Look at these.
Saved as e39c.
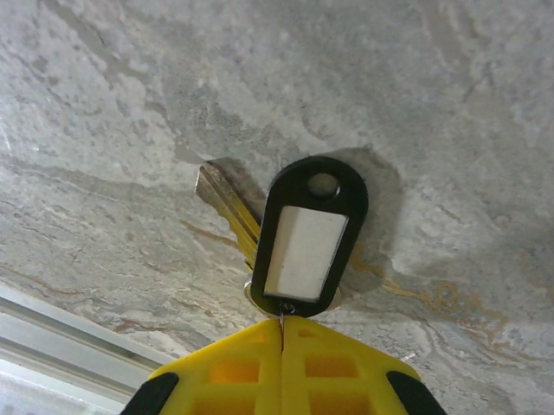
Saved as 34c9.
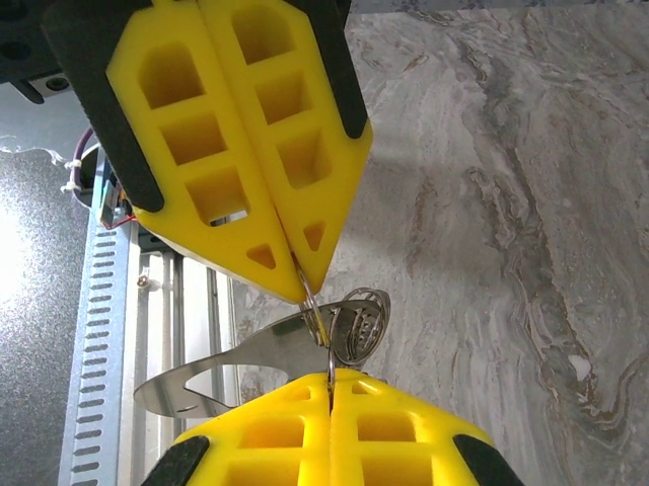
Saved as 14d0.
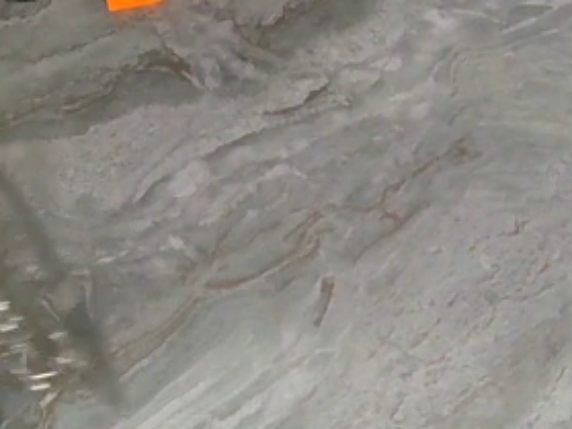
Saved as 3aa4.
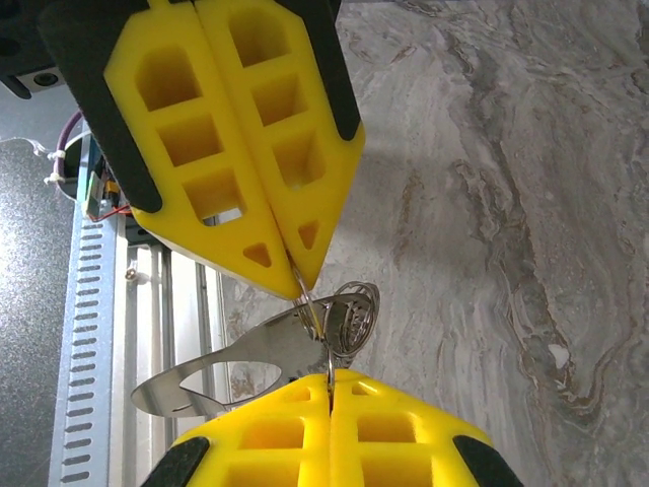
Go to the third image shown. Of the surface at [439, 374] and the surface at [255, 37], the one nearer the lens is the surface at [439, 374].
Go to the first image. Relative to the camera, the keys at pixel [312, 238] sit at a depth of 81 millimetres.
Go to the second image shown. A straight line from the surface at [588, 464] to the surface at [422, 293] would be 181 millimetres long.
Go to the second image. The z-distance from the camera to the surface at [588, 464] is 305 millimetres.
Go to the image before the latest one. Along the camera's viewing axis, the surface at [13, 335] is 330 millimetres out.
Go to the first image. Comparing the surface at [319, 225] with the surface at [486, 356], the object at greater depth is the surface at [486, 356].
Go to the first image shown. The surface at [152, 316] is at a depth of 109 millimetres.
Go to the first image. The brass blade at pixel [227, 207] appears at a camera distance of 79 millimetres.
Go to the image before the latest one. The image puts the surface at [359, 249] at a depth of 349 millimetres.
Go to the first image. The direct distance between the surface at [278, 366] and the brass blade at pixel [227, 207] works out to 36 millimetres.
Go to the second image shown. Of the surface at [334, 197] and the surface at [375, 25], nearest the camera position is the surface at [334, 197].
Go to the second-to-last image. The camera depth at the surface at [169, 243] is 357 millimetres.
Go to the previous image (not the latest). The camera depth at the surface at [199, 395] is 311 millimetres.
